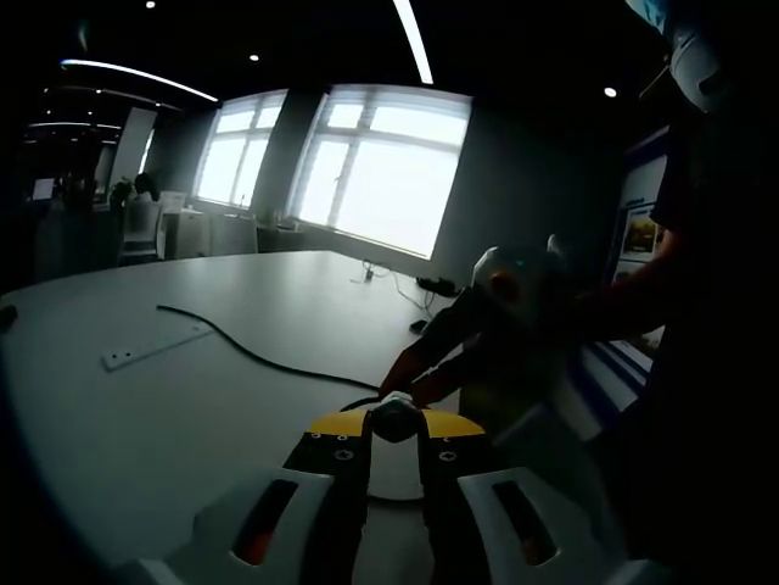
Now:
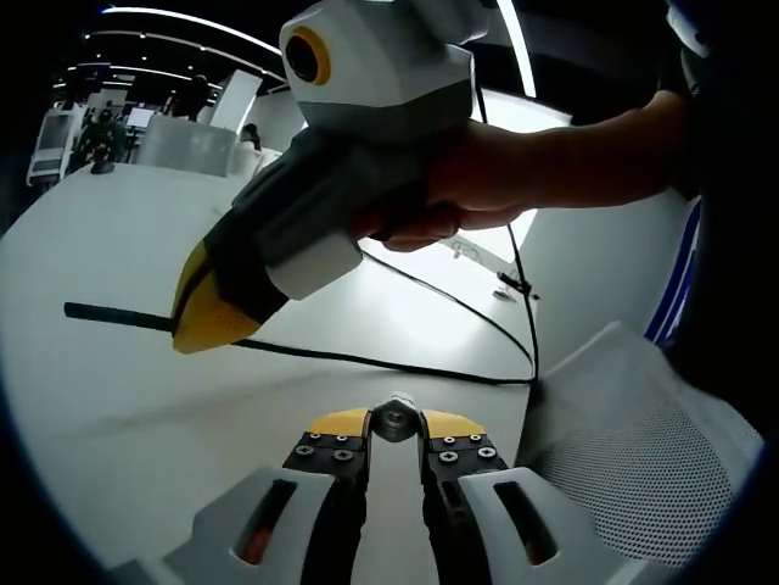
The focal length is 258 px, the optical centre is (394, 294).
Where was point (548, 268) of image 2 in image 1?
[467, 258]
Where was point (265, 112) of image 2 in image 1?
[161, 146]
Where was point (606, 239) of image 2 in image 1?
[523, 217]
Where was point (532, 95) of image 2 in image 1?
[429, 82]
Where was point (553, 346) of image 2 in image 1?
hidden
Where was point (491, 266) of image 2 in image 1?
[409, 271]
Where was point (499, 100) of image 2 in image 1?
[394, 94]
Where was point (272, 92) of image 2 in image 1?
[168, 123]
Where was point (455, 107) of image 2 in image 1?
moved
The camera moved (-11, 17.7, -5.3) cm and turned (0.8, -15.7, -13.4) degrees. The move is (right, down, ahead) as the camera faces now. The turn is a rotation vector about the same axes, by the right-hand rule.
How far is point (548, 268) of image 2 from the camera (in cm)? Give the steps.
Match in image 1: (467, 258)
Lens distortion: too large to triangulate
Depth by eye ≈ 206.9 cm
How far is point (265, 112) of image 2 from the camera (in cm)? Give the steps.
Match in image 1: (161, 146)
Lens distortion: too large to triangulate
Depth by eye ≈ 450.3 cm
